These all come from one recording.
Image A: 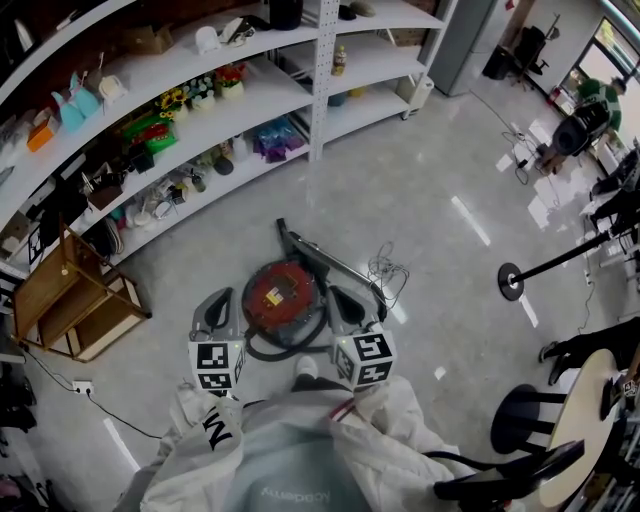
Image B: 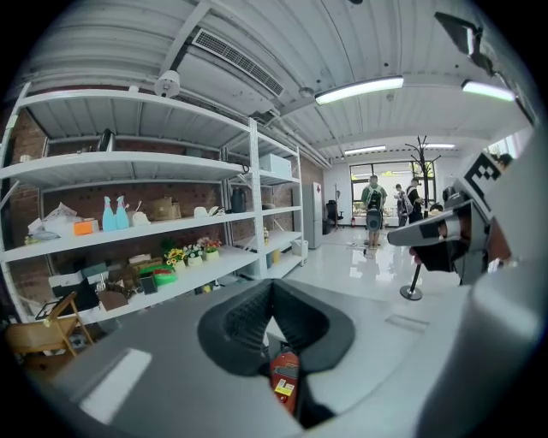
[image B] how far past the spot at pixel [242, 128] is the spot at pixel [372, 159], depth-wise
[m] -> 3.1
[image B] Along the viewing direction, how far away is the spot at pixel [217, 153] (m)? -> 1.5
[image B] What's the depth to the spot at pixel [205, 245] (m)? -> 1.1
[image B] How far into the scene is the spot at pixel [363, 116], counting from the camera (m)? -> 2.0
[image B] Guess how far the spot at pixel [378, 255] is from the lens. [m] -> 2.1
